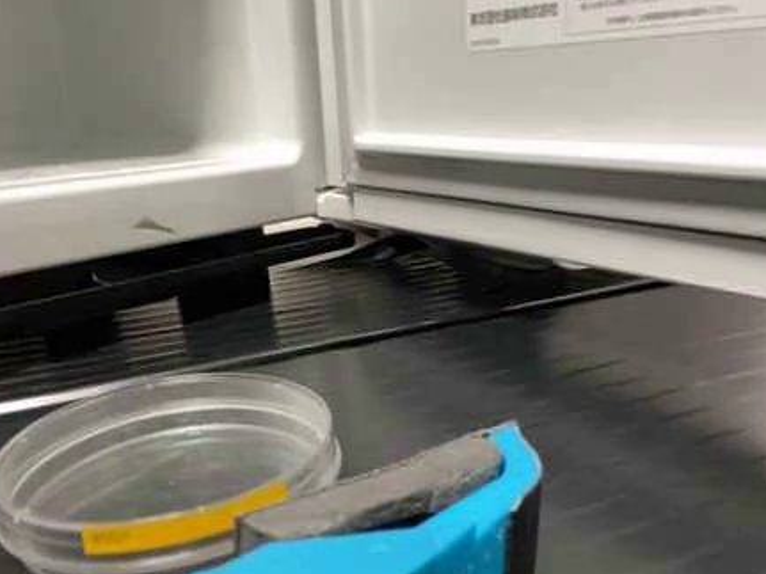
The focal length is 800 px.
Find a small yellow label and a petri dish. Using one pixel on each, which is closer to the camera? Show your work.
Small yellow label: at (103, 541), depth ≈ 18.2 cm
Petri dish: at (119, 493), depth ≈ 22.9 cm
Depths: 18.2 < 22.9
Closer to the camera: small yellow label
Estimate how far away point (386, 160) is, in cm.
40.6
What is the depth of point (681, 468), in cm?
23.4
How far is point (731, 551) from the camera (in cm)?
19.4
